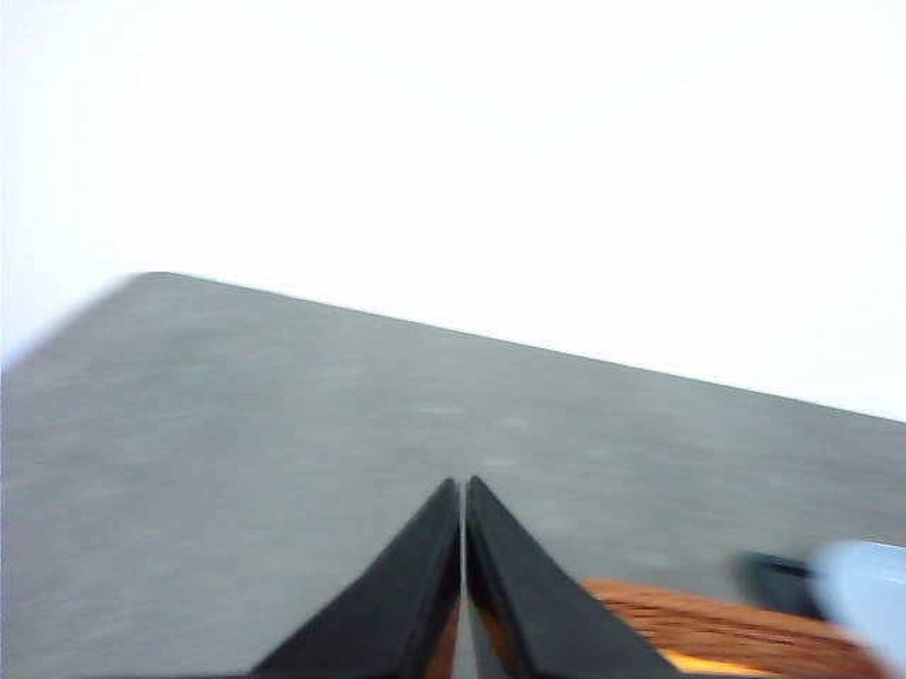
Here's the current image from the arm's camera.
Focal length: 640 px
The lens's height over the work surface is 329 mm.
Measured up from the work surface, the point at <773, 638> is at 57 mm.
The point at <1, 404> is 0 mm above the work surface.
